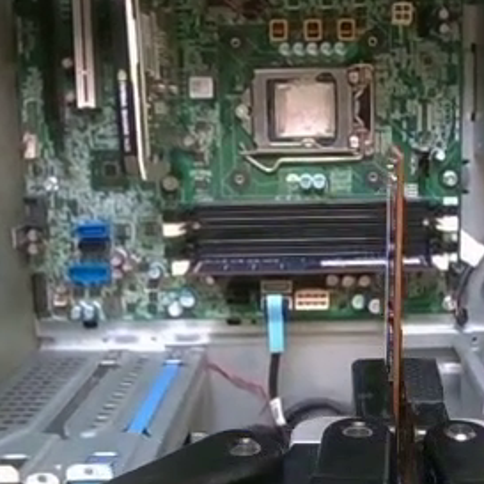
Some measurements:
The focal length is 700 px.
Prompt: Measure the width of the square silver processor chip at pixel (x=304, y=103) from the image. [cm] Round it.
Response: 4 cm

